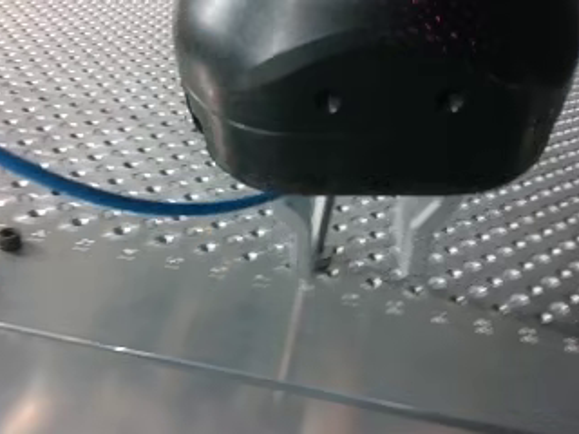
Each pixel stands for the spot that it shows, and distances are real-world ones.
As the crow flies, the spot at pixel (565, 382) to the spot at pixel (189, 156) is 22.9 centimetres.
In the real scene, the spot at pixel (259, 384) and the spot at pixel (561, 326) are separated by 14.5 centimetres, point to point.
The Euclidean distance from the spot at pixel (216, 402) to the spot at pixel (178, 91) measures 27.7 centimetres.
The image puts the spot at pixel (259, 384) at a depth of 19.6 centimetres.
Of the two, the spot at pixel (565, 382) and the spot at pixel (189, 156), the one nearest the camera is the spot at pixel (565, 382).
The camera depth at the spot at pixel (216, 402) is 18.7 centimetres.
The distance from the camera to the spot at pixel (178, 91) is 41.0 centimetres.
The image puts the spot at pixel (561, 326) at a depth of 24.7 centimetres.
